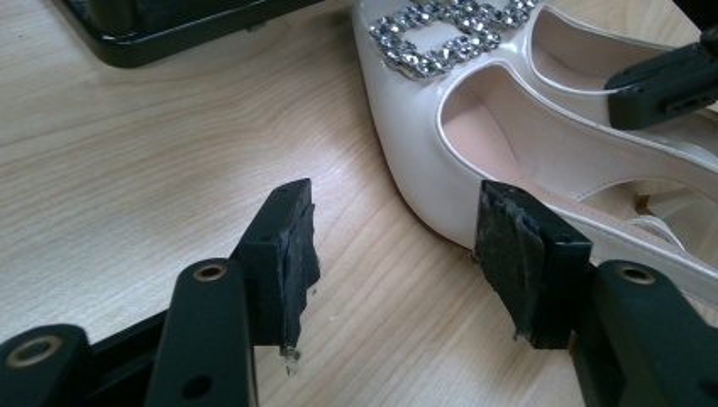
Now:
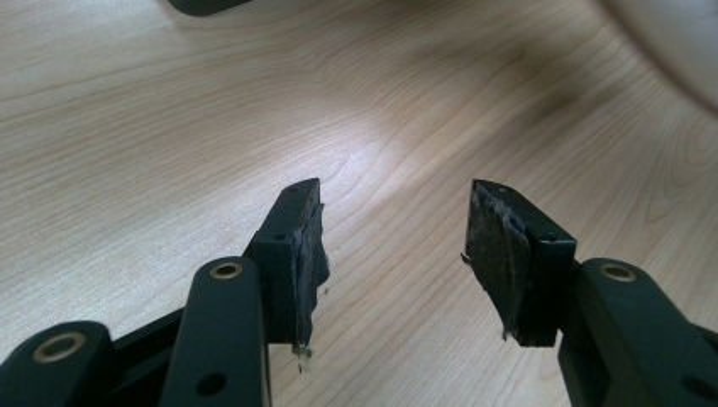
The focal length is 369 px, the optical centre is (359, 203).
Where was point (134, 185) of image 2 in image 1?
[35, 283]
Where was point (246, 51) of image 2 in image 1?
[184, 108]
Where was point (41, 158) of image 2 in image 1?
out of view
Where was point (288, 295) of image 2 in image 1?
on the gripper
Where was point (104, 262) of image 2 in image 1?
out of view
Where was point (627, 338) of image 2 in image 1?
on the gripper
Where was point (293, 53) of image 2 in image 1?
[239, 108]
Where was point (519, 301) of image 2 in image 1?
on the gripper
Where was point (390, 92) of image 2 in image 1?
[349, 148]
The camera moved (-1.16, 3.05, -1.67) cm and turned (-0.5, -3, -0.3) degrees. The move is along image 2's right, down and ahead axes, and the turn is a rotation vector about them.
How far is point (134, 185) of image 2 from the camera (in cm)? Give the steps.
Same point in image 1: (35, 283)
Lens distortion: small
Without the rotation = (35, 283) rotated by (0.5, 3, 0.3) degrees = (68, 275)
Shift in y = 275 - 185 = 90 px
Pixels from centre = 275 - 203 = 72 px
Depth = (focal length * move down - pixels from centre * move ahead) / shift = (369 * 3.05 - 72 * (-1.67)) / 90 = (1125.45 - (-120.24)) / 90 = 1245.69 / 90 = 13.8 cm
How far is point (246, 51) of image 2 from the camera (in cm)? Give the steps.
Same point in image 1: (184, 108)
Lens distortion: small
Without the rotation = (184, 108) rotated by (0.5, 3, 0.3) degrees = (207, 106)
Shift in y = 106 - 51 = 55 px
Pixels from centre = 106 - 203 = -97 px
Depth = (focal length * move down - pixels from centre * move ahead) / shift = (369 * 3.05 - (-97) * (-1.67)) / 55 = (1125.45 - 161.99) / 55 = 963.46 / 55 = 17.5 cm
